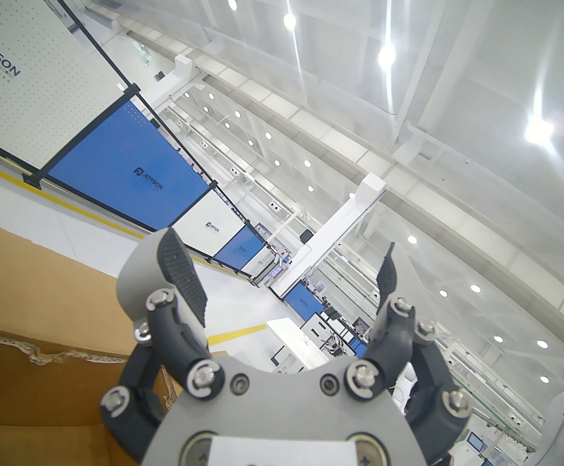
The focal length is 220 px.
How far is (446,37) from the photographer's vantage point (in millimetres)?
4981

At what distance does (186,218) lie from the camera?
3.101 m

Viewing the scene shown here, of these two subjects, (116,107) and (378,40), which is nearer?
(116,107)

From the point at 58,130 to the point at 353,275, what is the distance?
10917 mm

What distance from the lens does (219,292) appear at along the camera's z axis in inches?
136.53

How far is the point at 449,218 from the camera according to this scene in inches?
276.59

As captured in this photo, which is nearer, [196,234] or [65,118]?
[65,118]

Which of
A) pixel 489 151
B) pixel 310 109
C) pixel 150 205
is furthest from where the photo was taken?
pixel 310 109

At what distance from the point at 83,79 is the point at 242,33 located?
1052.8 cm

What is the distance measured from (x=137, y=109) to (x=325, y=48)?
26.932 ft

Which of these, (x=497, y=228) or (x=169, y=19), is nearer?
(x=497, y=228)

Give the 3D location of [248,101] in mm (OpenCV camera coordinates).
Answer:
(-1675, -6566, 10533)

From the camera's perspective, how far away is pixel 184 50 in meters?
10.640

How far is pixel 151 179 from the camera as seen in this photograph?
2.364 metres

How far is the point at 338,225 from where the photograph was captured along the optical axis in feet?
27.309

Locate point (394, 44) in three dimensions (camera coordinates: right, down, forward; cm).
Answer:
(334.1, -563.0, 593.1)

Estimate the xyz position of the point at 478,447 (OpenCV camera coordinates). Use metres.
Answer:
(3.836, 4.223, 3.465)

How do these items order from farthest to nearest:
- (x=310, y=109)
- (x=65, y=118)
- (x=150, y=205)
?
(x=310, y=109) > (x=150, y=205) > (x=65, y=118)

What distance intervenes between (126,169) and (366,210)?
7.993 metres

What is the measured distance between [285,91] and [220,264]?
8.666 m

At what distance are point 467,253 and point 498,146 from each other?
370.8cm

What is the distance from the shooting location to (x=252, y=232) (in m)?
4.764

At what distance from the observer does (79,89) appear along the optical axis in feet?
4.884
